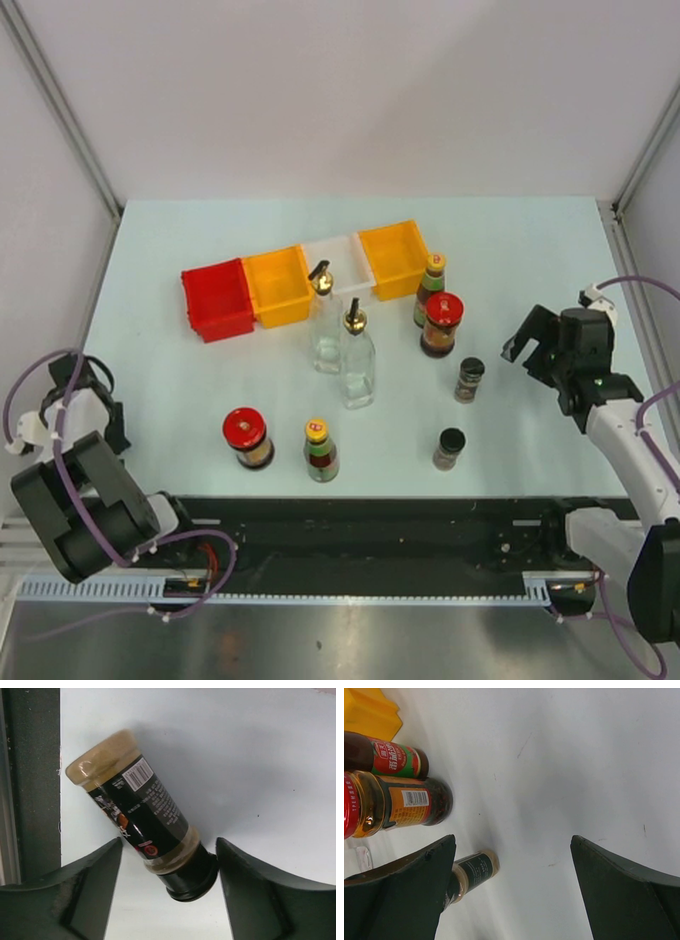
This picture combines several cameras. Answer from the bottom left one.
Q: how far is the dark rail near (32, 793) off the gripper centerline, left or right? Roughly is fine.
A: 4 inches to the left.
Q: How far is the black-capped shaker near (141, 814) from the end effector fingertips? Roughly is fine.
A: 2 inches.
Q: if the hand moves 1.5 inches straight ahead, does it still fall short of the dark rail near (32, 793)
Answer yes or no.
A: No.
